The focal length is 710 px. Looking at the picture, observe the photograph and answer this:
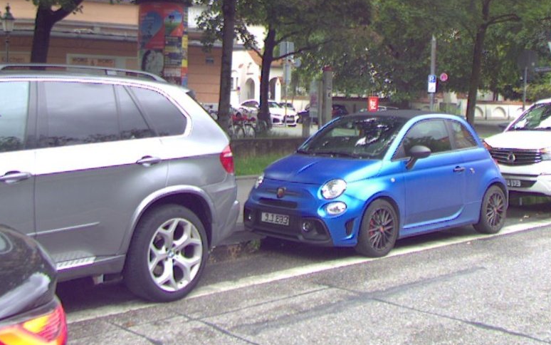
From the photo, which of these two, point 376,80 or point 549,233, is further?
point 376,80

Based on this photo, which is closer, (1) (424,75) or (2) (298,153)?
(2) (298,153)

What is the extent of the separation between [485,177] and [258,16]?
905 centimetres

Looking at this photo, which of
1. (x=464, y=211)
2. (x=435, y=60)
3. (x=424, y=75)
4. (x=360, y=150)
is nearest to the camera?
(x=360, y=150)

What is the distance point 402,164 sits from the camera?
7.66 m

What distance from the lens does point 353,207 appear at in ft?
23.5

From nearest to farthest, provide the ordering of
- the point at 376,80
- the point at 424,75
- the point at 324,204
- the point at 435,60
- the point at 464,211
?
1. the point at 324,204
2. the point at 464,211
3. the point at 435,60
4. the point at 424,75
5. the point at 376,80

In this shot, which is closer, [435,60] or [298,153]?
[298,153]

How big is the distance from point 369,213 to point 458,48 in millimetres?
39598

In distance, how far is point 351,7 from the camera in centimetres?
1446

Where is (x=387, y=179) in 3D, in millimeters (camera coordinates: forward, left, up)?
(7470, -1155, -63)

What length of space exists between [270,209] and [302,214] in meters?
0.42

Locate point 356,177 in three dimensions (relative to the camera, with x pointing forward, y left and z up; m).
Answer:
(7.30, -0.81, -0.05)

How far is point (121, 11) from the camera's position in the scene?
29458 millimetres

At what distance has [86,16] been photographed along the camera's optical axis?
28.6 m

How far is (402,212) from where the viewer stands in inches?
302

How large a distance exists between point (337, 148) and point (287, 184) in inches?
33.4

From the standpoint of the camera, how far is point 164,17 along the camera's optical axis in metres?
18.4

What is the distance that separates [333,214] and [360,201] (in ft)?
1.05

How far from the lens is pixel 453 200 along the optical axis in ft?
27.2

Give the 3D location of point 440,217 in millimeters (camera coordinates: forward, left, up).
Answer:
(8214, -1856, -470)

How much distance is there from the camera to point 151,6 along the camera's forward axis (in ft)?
60.2

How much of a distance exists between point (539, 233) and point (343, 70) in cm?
3927
